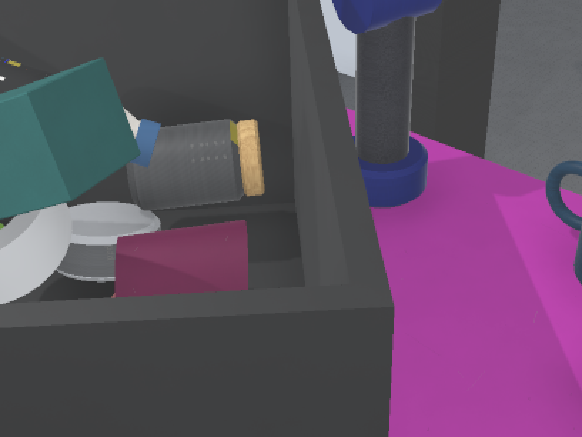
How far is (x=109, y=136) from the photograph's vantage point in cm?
47.4

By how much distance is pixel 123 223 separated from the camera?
0.659 m

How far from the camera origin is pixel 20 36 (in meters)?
0.661

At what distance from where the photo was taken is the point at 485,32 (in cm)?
223.0

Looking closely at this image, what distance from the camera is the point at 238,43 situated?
0.678 metres

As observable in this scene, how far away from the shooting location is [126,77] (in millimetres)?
687

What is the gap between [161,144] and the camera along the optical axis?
2.151ft

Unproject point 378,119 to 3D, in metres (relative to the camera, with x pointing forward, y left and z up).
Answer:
(0.726, -0.068, 0.078)

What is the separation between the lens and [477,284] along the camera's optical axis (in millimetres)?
677

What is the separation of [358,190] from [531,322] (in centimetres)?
30.3

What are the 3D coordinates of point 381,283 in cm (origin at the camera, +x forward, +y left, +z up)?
(33.5, -3.2, -2.3)

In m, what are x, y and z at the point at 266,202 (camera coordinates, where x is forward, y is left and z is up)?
(0.762, 0.021, 0.014)

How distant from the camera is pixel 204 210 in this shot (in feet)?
2.489
